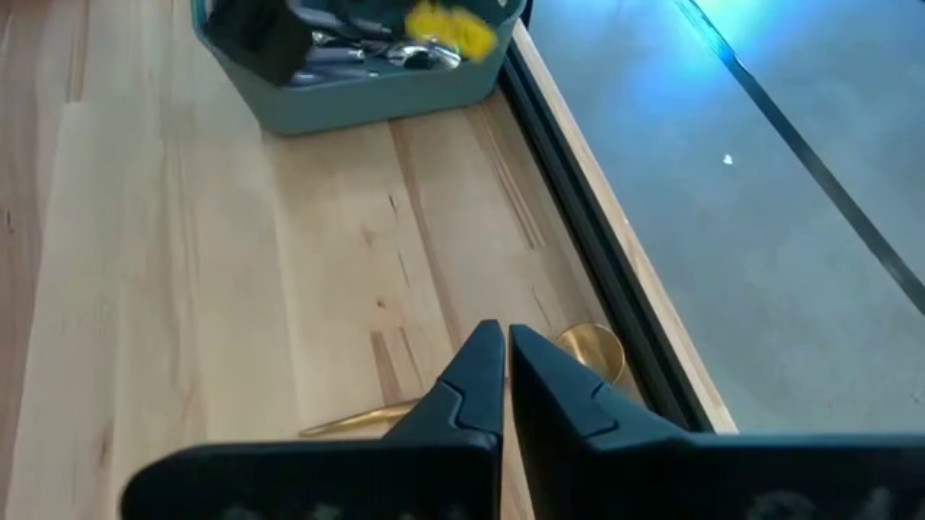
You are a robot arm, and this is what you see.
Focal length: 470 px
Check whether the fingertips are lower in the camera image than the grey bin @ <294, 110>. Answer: Yes.
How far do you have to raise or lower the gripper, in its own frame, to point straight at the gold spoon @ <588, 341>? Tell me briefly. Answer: 0.082 metres down in the tool frame.
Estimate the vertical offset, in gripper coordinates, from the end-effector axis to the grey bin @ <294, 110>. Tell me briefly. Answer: You'd move 0.040 metres up.
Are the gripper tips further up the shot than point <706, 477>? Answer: Yes.
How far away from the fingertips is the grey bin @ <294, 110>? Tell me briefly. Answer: Roughly 0.261 metres.
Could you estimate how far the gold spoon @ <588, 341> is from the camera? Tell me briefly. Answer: Roughly 0.267 metres from the viewpoint.
